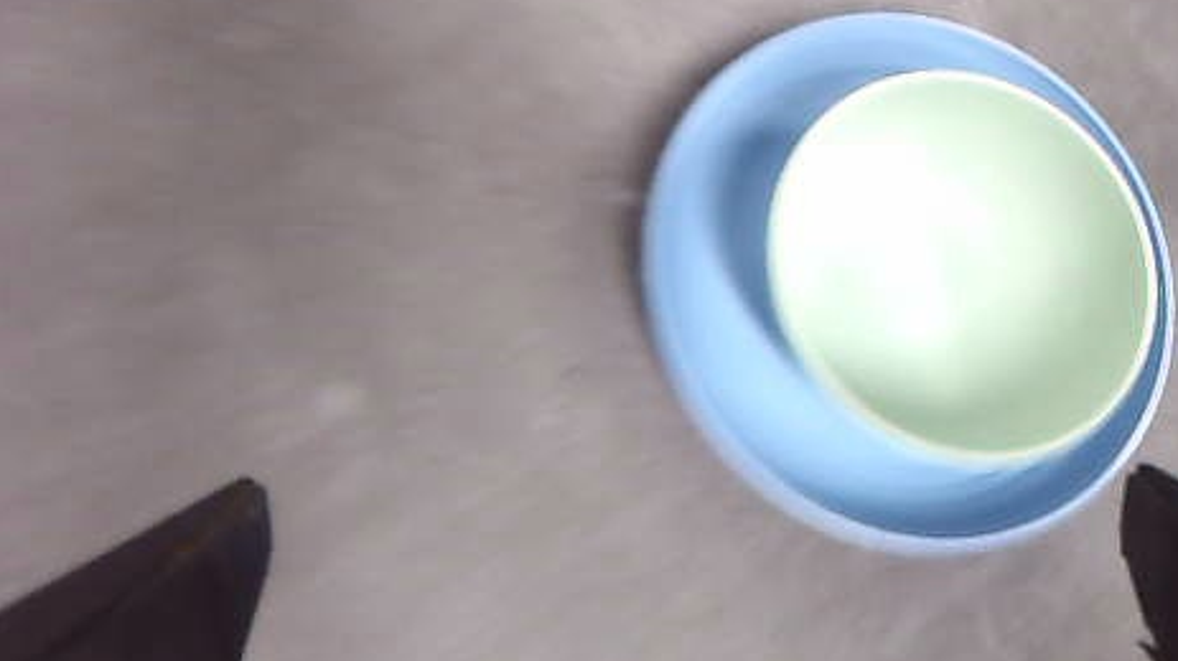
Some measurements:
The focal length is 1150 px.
Prompt: Which side should I shove the green bowl at pixel [963, 265] from, left or right, so it slides out of the frame across the closer side edge?
Response: Left

Prompt: Looking at a transparency of this image from the side where it reads correctly, is the blue plate at pixel [810, 456] to the right or left?
Response: Right

Prompt: In normalised coordinates running from -1 at the left edge to +1 at the right edge, is the green bowl at pixel [963, 265]'s horizontal coordinate positive or negative?
Response: Positive

